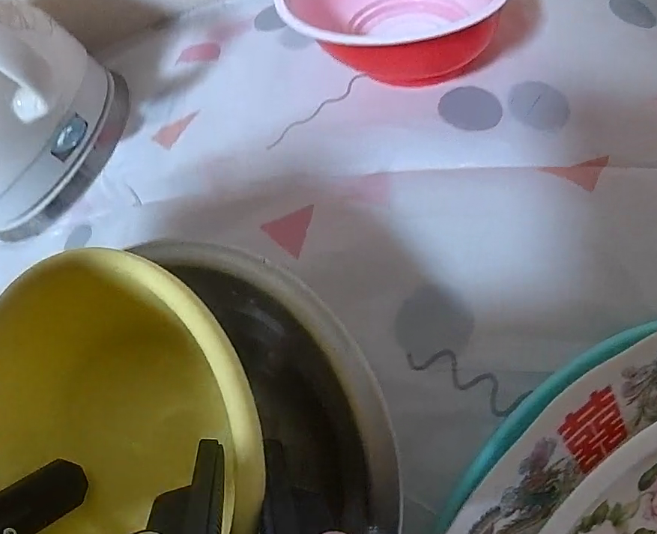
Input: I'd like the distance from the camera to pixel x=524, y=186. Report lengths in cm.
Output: approximately 17.1 cm
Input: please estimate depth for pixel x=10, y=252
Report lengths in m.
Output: approximately 0.253 m
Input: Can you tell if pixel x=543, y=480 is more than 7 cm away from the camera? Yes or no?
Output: yes
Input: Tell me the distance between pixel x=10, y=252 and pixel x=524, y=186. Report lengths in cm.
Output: approximately 29.9 cm
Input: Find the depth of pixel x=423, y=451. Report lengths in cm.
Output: approximately 14.3 cm
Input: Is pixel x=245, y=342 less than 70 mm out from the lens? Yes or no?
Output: no
